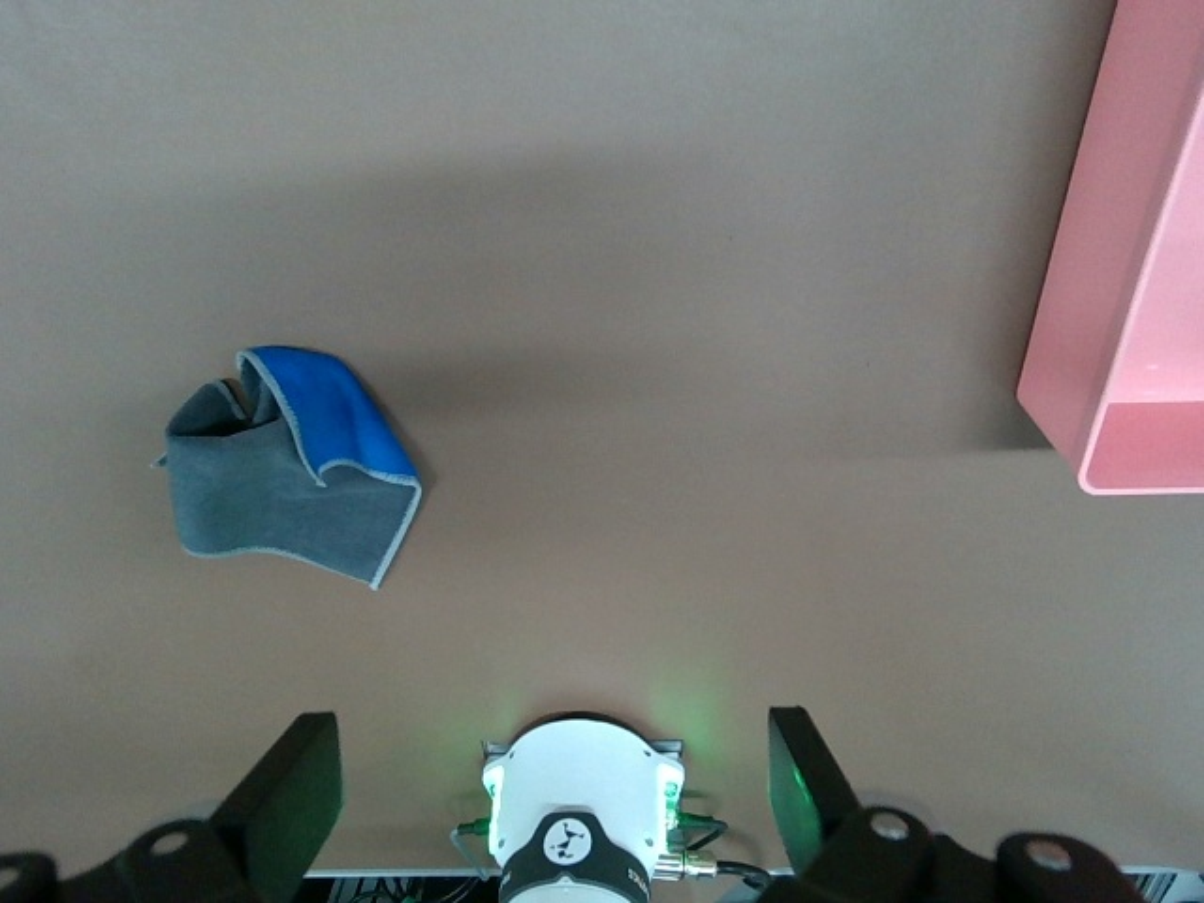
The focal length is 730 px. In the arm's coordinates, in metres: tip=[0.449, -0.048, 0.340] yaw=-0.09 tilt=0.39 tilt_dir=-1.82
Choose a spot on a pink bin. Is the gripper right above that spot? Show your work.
Pink bin: at (1114, 365)
Where the gripper would land: (616, 290)
Offset right in the image ≈ 0.264 m
Offset up in the image ≈ -0.011 m
Image right, in the arm's axes = (cos(yaw), sin(yaw)) = (cos(-0.09), sin(-0.09)) = (0.996, -0.090)
Image up, in the arm's axes = (-sin(yaw), cos(yaw)) = (0.090, 0.996)
Move = offset right * image right + offset up * image up = 0.264 * (0.996, -0.090) + (-0.011) * (0.090, 0.996) = (0.262, -0.035) m
Goal = tip + move = (0.449, -0.048) + (0.262, -0.035) = (0.711, -0.083) m
Distance to move = sqrt(0.262^2 + (-0.035)^2) = 0.264 m
Lined up (within 0.02 m)? 0.264 >= 0.02, so no
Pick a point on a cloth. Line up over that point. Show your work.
Cloth: at (303, 475)
Where the gripper would land: (616, 290)
Offset right in the image ≈ -0.222 m
Offset up in the image ≈ -0.125 m
Image right, in the arm's axes = (cos(yaw), sin(yaw)) = (cos(-0.09), sin(-0.09)) = (0.996, -0.090)
Image up, in the arm's axes = (-sin(yaw), cos(yaw)) = (0.090, 0.996)
Move = offset right * image right + offset up * image up = -0.222 * (0.996, -0.090) + (-0.125) * (0.090, 0.996) = (-0.232, -0.105) m
Goal = tip + move = (0.449, -0.048) + (-0.232, -0.105) = (0.217, -0.153) m
Distance to move = sqrt((-0.232)^2 + (-0.105)^2) = 0.255 m
Lined up to begin with (within 0.02 m)? 0.255 >= 0.02, so no
